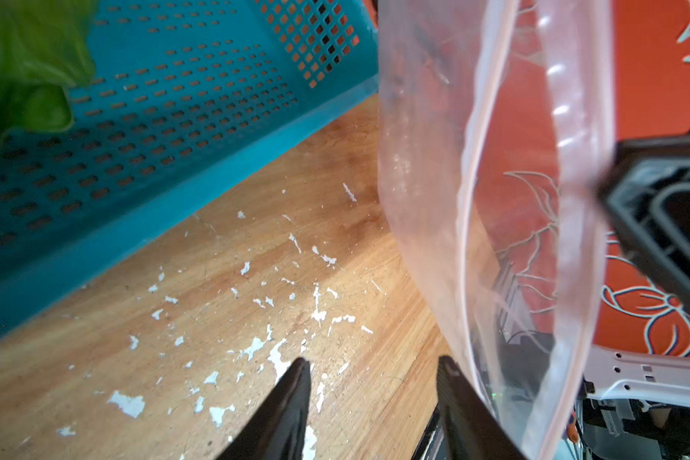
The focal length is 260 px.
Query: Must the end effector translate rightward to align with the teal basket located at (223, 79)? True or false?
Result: false
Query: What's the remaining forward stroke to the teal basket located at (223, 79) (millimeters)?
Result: 218 mm
